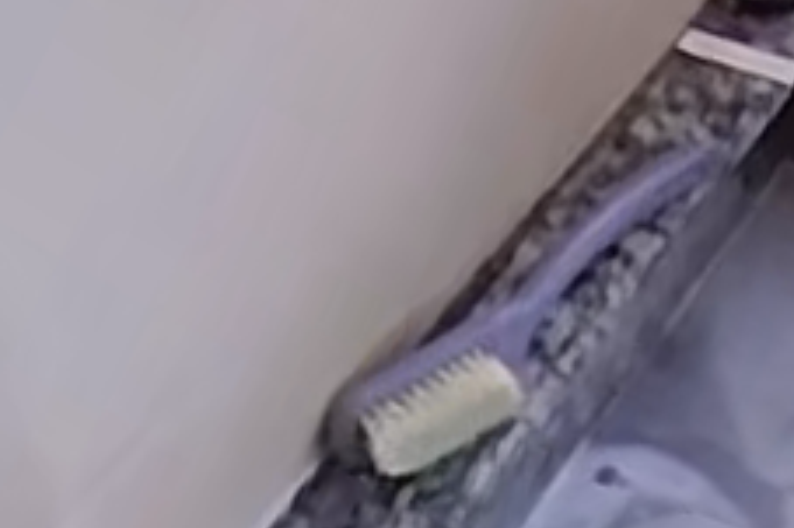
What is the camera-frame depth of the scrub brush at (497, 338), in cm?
88.9
